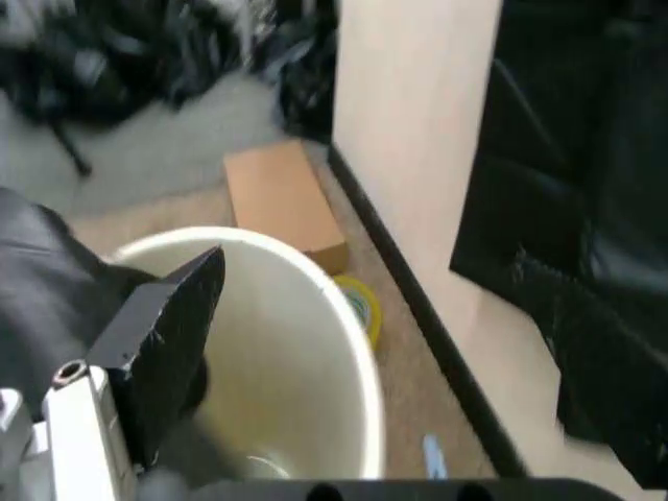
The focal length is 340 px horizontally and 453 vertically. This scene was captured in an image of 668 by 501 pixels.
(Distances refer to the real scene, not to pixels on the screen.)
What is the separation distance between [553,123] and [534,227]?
0.207 ft

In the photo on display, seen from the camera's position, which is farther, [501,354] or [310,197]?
[310,197]

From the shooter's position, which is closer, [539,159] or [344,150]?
[539,159]

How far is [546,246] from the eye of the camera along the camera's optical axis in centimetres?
27.0

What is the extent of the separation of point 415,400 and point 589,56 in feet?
1.298

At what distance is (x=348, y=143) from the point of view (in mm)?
756

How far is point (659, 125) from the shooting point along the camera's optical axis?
0.193 metres

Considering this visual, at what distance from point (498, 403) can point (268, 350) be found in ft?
0.968

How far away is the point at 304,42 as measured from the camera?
1040mm

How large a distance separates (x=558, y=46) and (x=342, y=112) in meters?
0.562

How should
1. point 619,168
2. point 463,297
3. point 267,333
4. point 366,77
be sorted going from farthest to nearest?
point 366,77 → point 463,297 → point 267,333 → point 619,168

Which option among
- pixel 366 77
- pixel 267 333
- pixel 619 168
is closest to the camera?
pixel 619 168

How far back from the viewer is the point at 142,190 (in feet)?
2.650

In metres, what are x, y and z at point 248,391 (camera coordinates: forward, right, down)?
(0.333, -0.080, 0.102)

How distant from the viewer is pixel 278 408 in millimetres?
326

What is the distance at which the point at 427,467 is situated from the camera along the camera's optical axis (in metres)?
0.456

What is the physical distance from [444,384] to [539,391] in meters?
0.178

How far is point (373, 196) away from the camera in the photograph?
0.673 m

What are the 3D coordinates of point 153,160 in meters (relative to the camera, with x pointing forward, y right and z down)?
(0.876, -0.459, -0.182)

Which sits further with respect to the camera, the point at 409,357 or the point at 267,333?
the point at 409,357

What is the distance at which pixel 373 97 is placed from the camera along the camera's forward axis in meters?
0.624

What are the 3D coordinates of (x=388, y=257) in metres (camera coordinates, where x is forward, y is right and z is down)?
(0.647, 0.111, 0.006)

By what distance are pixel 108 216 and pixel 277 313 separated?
0.599m
